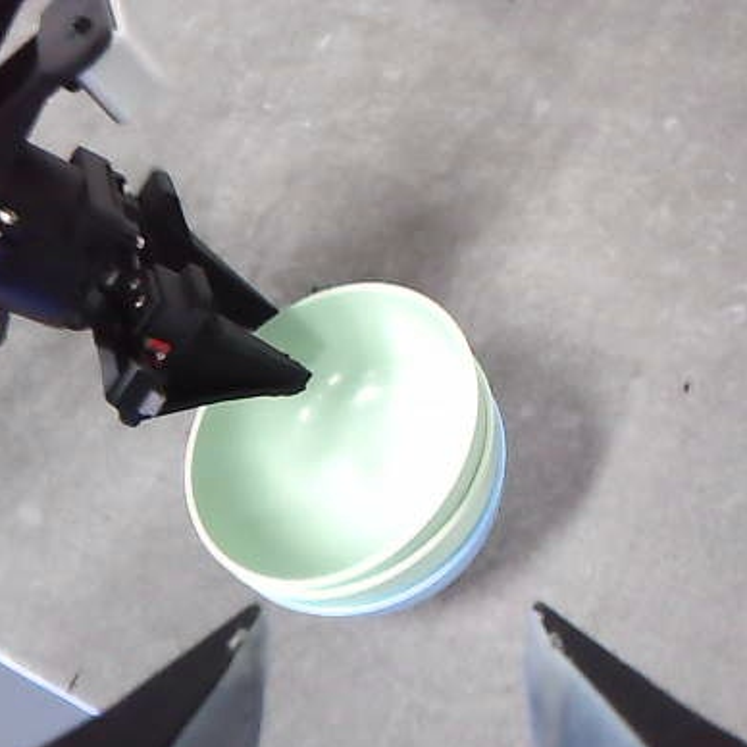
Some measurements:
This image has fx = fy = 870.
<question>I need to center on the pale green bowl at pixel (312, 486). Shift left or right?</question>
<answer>left</answer>
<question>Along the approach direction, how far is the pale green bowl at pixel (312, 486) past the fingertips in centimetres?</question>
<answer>26.4 cm</answer>
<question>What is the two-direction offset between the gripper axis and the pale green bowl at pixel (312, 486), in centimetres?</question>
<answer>left: 4.0 cm, down: 8.9 cm</answer>
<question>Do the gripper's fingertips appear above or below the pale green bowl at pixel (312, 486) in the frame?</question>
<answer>below</answer>
